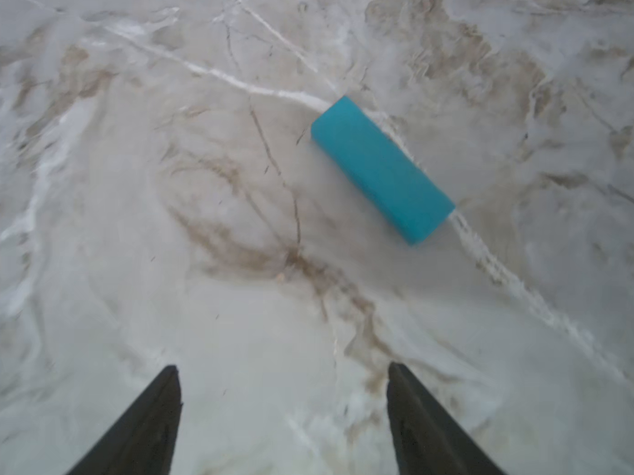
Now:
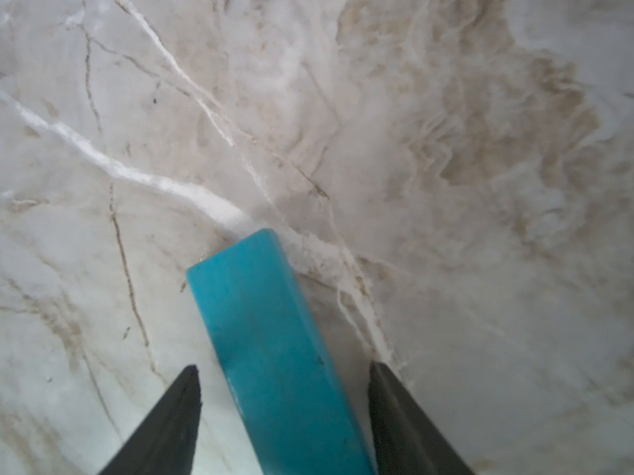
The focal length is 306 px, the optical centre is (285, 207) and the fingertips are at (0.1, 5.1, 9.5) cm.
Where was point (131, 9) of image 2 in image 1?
[252, 12]
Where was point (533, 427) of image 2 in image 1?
[486, 178]
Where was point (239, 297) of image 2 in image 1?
[344, 127]
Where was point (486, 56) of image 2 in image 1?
[437, 24]
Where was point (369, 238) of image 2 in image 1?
[394, 106]
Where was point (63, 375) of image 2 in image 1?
[229, 198]
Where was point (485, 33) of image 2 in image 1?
[435, 14]
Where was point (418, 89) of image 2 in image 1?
[408, 39]
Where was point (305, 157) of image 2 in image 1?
[357, 73]
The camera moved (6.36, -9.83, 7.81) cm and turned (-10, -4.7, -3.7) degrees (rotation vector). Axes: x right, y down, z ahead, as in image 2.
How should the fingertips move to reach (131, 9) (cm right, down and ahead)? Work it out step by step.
In image 1: (252, 12)
Lens distortion: small
With the camera's turn undone = (252, 12) rotated by (10, 4.7, 3.7) degrees = (291, -74)
Parallax in x = 291 - 131 = 160 px
Pixels from centre = 291 - 285 = 6 px
Depth = (focal length * move right - pixels from centre * move ahead) / parallax = (306 * 6.36 - 6 * 7.81) / 160 = (1946.16 - 46.86) / 160 = 1899.3 / 160 = 11.9 cm
Right of the camera: about -6.0 cm
Down from the camera: about -7.2 cm
Offset = (right, down, depth) - fingertips = (-6.0, -7.2, 11.9) - (0.1, 5.1, 9.5) = (-6.1, -12.3, 2.4) cm
Between the fingers? no
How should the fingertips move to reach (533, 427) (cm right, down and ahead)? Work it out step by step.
In image 1: (486, 178)
Lens distortion: small
With the camera's turn undone = (486, 178) rotated by (10, 4.7, 3.7) degrees = (534, 134)
Parallax in y = 134 - 427 = -293 px
Pixels from centre = 134 - 207 = -73 px
Depth = (focal length * move down - pixels from centre * move ahead) / parallax = (306 * (-9.83) - (-73) * 7.81) / (-293) = (-3007.98 - (-570.13)) / (-293) = -2437.85 / (-293) = 8.3 cm
Right of the camera: about 6.8 cm
Down from the camera: about 5.6 cm
Offset = (right, down, depth) - fingertips = (6.8, 5.6, 8.3) - (0.1, 5.1, 9.5) = (6.7, 0.5, -1.2) cm
Between the fingers? no
